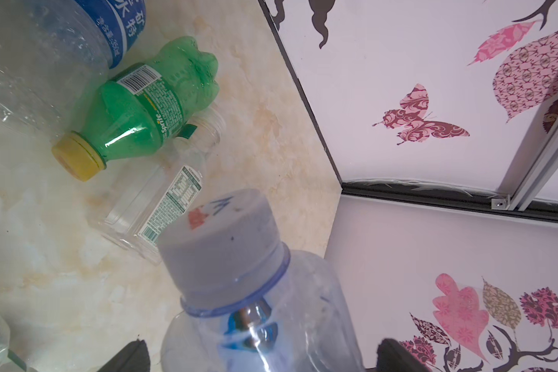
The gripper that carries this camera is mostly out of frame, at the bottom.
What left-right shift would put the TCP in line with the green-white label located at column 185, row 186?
Measured sideways from the fingers, the position of the green-white label located at column 185, row 186 is 68 mm left.

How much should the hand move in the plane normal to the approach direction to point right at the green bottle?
Aiming the tool tip at the green bottle without moving forward requires 87 mm left and 67 mm up.

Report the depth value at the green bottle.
Along the camera's viewing axis, the green bottle is 200 mm out.

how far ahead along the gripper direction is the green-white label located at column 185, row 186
The remaining forward travel before the fingers are even with the green-white label located at column 185, row 186 is 166 mm.

